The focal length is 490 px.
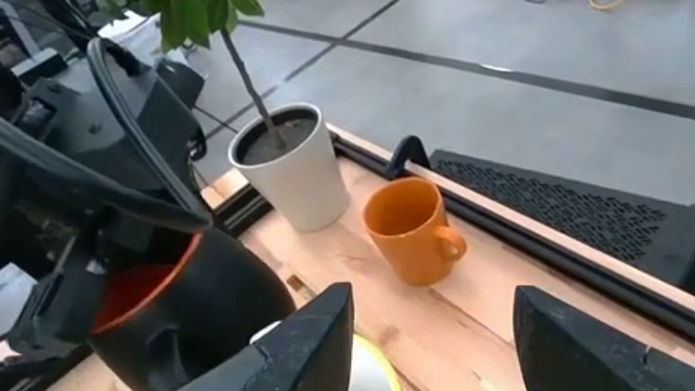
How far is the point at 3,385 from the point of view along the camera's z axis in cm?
65.5

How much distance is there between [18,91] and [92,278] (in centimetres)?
9.7

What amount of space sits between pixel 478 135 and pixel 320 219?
1630 mm

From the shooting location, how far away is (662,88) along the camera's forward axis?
1.948m

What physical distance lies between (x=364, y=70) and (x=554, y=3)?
45.84 inches

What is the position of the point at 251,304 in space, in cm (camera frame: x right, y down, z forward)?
(-5.0, 5.8, 26.0)

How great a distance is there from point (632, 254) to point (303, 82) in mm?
2639

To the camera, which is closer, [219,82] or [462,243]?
[462,243]

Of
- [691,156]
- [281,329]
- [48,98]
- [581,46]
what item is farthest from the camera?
[581,46]

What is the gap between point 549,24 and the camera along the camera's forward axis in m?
2.632

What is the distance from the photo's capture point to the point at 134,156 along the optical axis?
247 millimetres

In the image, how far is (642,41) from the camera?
2230mm

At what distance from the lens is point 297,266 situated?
65.9 cm

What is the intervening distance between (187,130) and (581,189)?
2.777 feet

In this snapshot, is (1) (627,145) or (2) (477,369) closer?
(2) (477,369)

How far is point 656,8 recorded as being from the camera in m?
2.393

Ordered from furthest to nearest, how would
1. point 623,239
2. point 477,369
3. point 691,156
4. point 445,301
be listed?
1. point 691,156
2. point 623,239
3. point 445,301
4. point 477,369

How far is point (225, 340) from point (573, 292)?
1.218 ft

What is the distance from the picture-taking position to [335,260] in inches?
25.24

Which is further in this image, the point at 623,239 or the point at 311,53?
the point at 311,53

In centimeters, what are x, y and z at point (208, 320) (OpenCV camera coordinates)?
(-6.8, 6.3, 24.5)

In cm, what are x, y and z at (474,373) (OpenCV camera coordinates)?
(12.3, 17.2, 45.6)

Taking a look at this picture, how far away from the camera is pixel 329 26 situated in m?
3.736
